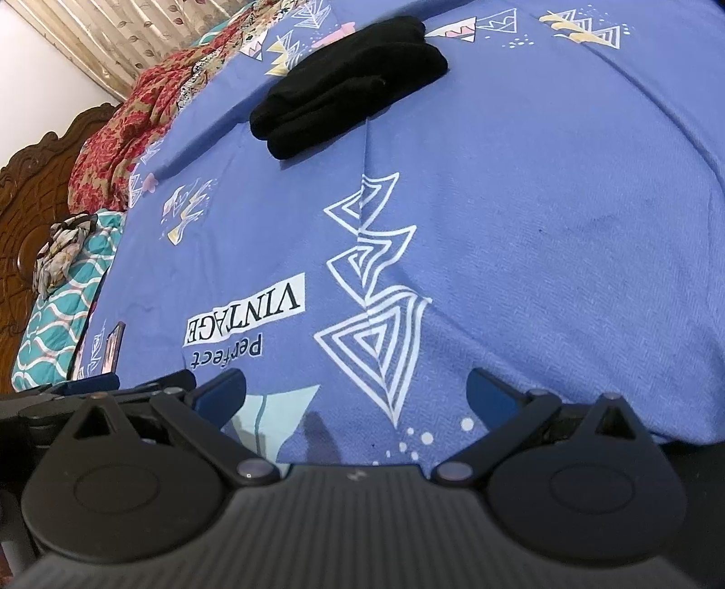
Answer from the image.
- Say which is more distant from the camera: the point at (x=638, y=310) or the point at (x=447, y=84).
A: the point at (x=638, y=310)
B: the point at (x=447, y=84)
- B: the point at (x=447, y=84)
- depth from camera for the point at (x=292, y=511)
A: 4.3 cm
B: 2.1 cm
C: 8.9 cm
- A: 4.3 cm
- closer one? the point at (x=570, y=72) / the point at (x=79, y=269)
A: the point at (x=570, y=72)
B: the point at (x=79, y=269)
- A: the point at (x=570, y=72)
